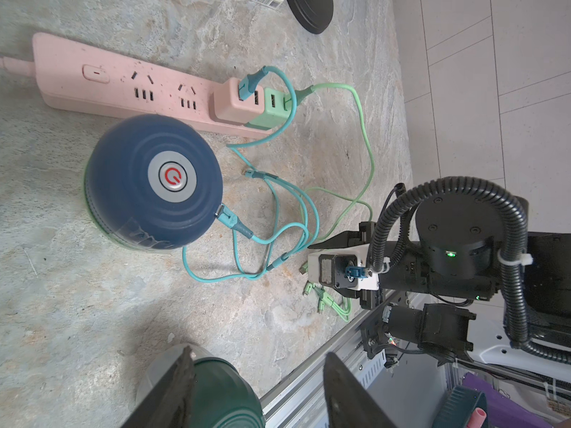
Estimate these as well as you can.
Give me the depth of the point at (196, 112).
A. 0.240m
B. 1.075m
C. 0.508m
A. 0.240m
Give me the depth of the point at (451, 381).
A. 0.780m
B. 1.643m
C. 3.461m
A. 0.780m
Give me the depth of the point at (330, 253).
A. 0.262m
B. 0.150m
A. 0.262m
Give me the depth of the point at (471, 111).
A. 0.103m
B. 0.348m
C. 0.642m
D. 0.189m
C. 0.642m
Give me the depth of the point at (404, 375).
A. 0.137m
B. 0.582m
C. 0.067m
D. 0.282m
B. 0.582m
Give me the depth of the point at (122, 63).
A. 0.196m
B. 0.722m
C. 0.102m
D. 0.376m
A. 0.196m
